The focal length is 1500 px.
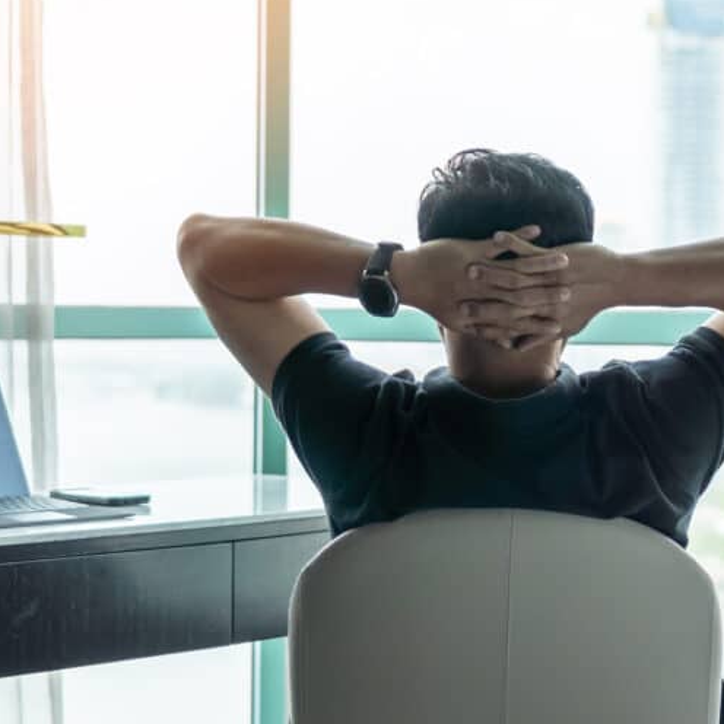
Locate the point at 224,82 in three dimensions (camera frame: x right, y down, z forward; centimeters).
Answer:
(-28, -57, 305)

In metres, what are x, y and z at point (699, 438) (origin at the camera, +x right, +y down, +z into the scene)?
(0.32, 0.07, 1.43)

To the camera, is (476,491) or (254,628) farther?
(254,628)

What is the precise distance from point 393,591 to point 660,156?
168 cm

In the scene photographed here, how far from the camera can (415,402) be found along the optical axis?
1.45 metres

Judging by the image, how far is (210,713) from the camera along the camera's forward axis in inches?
120

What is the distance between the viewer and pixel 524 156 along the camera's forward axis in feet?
4.90

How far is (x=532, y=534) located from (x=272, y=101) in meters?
1.82

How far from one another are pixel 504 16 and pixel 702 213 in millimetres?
544

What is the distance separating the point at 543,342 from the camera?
1.50m

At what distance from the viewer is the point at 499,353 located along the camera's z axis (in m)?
1.50

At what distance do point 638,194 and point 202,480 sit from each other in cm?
98

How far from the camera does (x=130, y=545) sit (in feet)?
6.95

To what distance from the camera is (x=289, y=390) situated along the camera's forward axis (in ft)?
4.90

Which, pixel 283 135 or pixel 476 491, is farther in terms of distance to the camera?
pixel 283 135

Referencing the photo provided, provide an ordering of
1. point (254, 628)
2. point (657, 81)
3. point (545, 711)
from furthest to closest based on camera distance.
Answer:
point (657, 81), point (254, 628), point (545, 711)

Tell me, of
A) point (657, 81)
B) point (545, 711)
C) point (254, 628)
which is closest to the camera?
point (545, 711)

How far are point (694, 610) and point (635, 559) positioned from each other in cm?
7

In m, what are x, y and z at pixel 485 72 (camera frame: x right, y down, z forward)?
(0.24, -0.57, 2.94)

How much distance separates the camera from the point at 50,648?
6.67ft

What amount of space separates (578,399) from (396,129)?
5.44ft

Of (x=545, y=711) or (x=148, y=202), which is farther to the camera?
(x=148, y=202)

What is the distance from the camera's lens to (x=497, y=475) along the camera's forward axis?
1394mm
